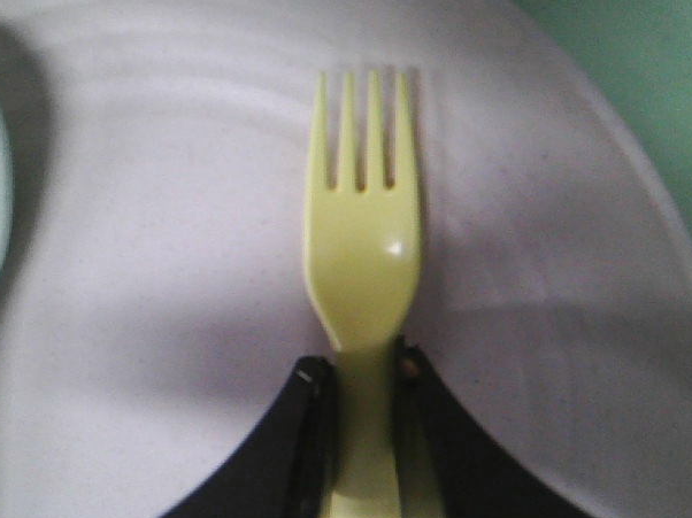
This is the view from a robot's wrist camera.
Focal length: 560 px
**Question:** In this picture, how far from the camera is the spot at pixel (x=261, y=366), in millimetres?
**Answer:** It's about 133 mm away.

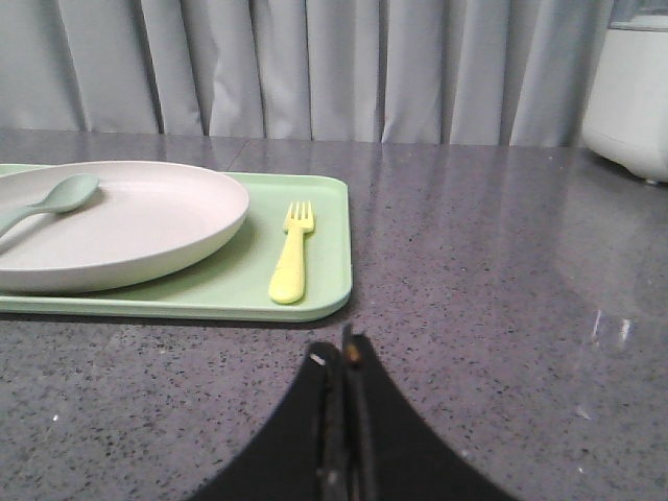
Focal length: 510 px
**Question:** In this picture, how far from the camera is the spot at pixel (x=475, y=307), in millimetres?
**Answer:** It's about 325 mm away.

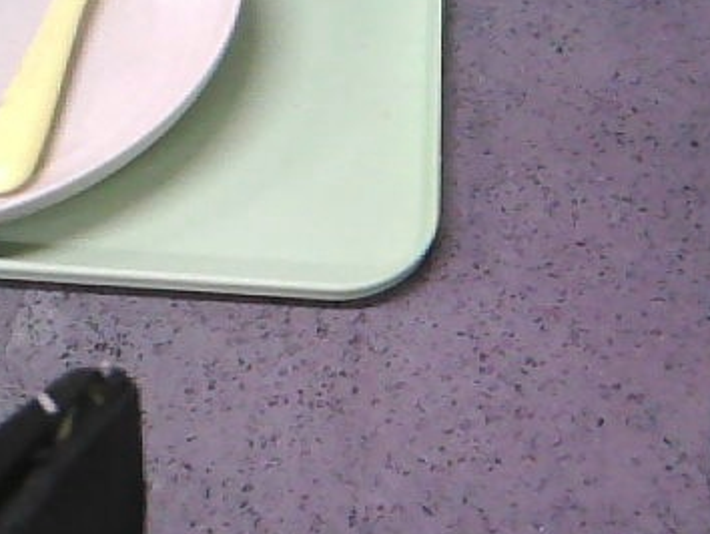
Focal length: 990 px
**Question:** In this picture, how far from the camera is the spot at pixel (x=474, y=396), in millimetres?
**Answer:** It's about 310 mm away.

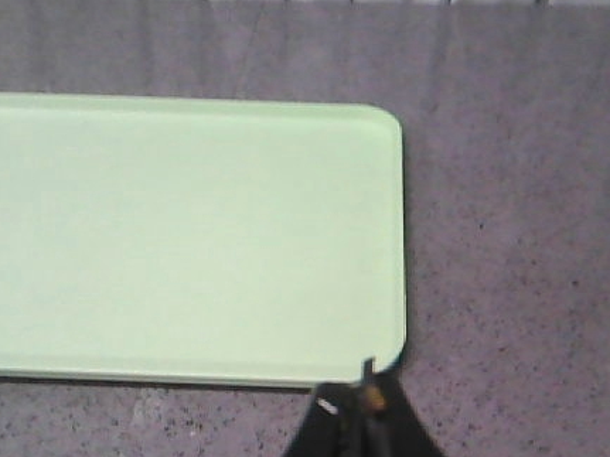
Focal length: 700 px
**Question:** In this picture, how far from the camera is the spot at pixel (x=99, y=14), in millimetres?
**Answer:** It's about 700 mm away.

